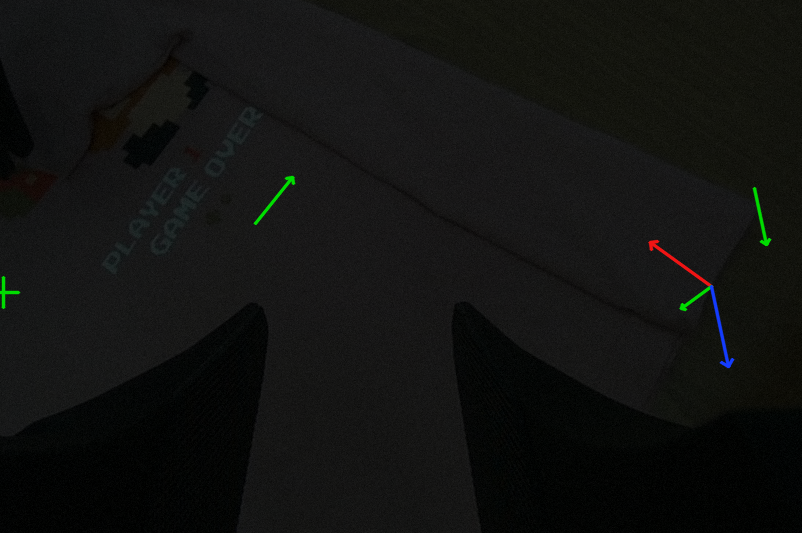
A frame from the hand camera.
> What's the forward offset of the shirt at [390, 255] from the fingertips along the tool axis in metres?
around 0.132m
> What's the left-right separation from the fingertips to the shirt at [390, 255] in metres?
0.014m to the right
